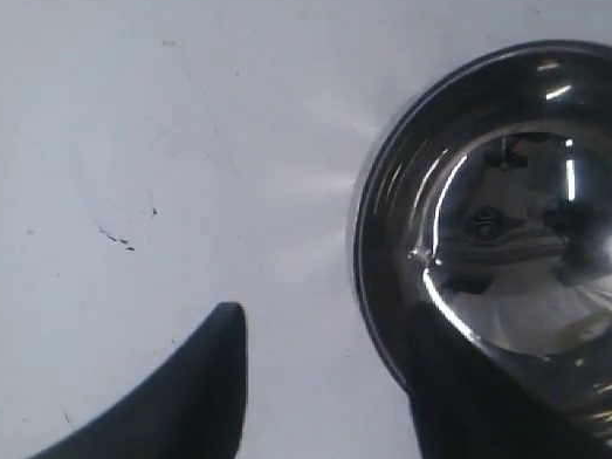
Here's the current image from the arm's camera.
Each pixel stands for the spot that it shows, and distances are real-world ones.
> What's the distance between point x=287, y=443 and point x=165, y=93?
Straight line: 14.1 centimetres.
> camera to point x=75, y=125 distance pls
I'd say 21.0 centimetres.
> How much distance separates the camera from point x=52, y=328?
The camera is 21.6 centimetres from point x=52, y=328.
> Camera-to-point x=165, y=93 range?
About 21.2 centimetres.
> Along the viewing direction, how far away is point x=101, y=290?
21.6 centimetres, roughly.
> What's the as-the-crow-flies distance from point x=472, y=386 to point x=52, y=328?
About 17.5 centimetres, straight-line.
> Tell me if point x=287, y=443 is beyond 10 centimetres from the camera.
yes
> I need the actual distance from point x=101, y=290 to point x=160, y=320, not the on-screen one.
Approximately 2.4 centimetres.
